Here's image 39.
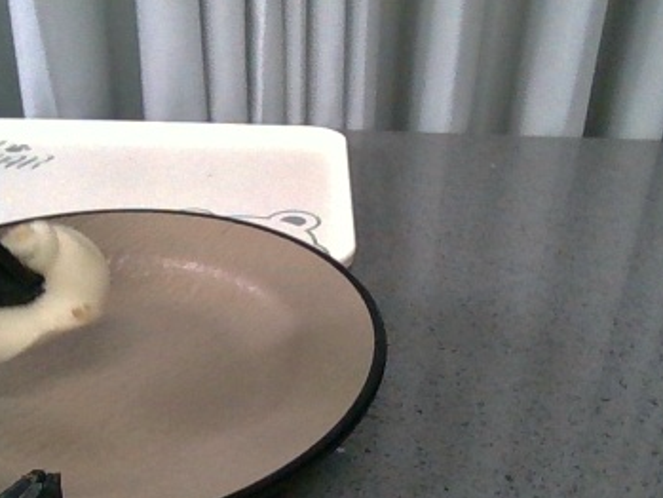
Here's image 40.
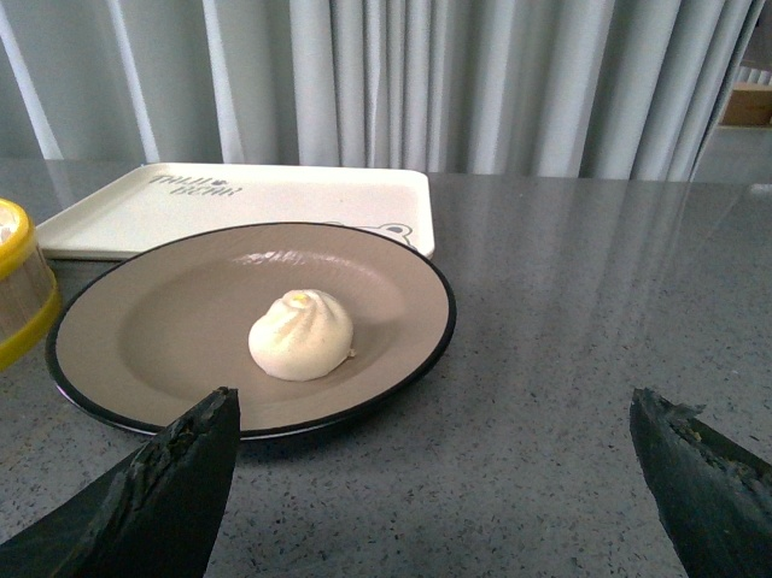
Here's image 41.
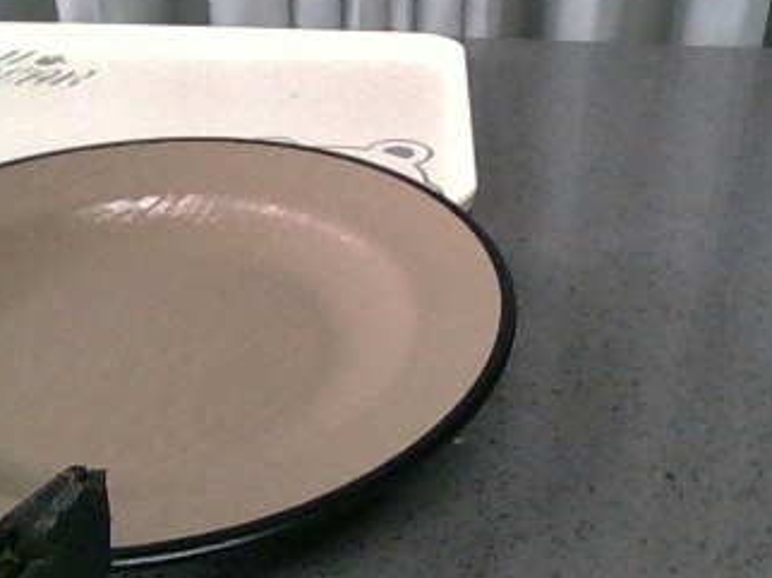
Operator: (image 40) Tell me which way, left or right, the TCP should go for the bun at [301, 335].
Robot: The side of the gripper that the bun at [301, 335] is on is the left.
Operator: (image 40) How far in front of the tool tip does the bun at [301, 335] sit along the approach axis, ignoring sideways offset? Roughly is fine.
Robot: In the gripper's forward direction, the gap from the tips to the bun at [301, 335] measures 13 centimetres.
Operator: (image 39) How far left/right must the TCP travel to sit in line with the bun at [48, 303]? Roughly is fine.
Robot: The off-center distance of the bun at [48, 303] from the gripper centerline is 10 centimetres to the left.
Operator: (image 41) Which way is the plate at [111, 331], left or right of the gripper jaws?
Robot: Aligning the TCP with the plate at [111, 331] requires a shift to the left.
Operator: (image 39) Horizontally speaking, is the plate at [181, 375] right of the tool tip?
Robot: No.
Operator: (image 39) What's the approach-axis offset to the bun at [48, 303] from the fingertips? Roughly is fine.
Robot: The remaining forward travel before the fingers are even with the bun at [48, 303] is 17 centimetres.
